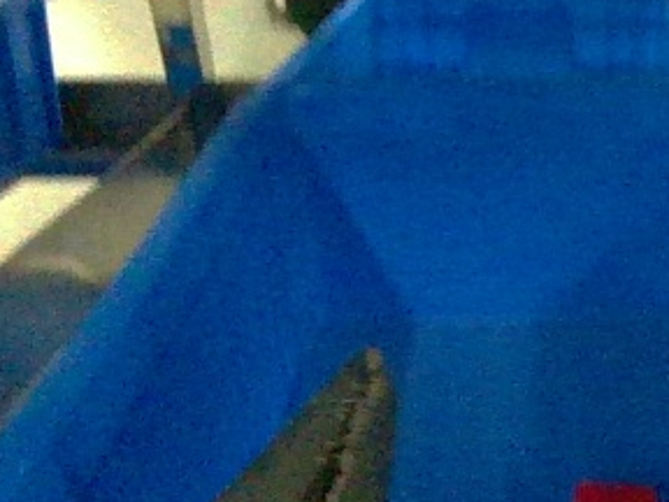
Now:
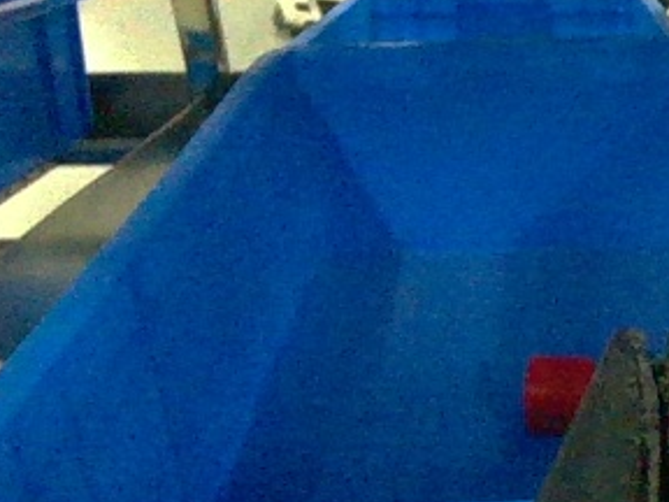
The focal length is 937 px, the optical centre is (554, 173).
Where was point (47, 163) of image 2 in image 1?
[14, 178]
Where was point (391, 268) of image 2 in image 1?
[399, 341]
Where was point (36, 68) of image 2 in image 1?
out of view
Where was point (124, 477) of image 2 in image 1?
out of view
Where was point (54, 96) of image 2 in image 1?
[18, 107]
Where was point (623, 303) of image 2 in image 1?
out of view
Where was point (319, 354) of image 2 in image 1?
hidden
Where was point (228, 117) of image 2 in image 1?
[203, 188]
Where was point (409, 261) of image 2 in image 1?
[420, 332]
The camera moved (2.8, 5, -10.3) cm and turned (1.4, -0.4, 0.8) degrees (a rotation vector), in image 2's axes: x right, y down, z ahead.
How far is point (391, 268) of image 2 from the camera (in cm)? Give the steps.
In image 1: (399, 341)
Lens distortion: small
With the camera's turn undone = (399, 341) rotated by (-1.4, 0.4, -0.8) degrees = (408, 367)
Parallax in y = 367 - 268 = 99 px
Pixels from centre = 367 - 173 = 194 px
Depth = (focal length · move down - pixels from centre · move ahead) / parallax = (937 · 5 - 194 · (-10.3)) / 99 = (4685 - (-1998.2)) / 99 = 6683.2 / 99 = 67.5 cm
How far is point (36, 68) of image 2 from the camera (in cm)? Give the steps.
In image 1: out of view, so can't triangulate
Depth ≈ 97.2 cm
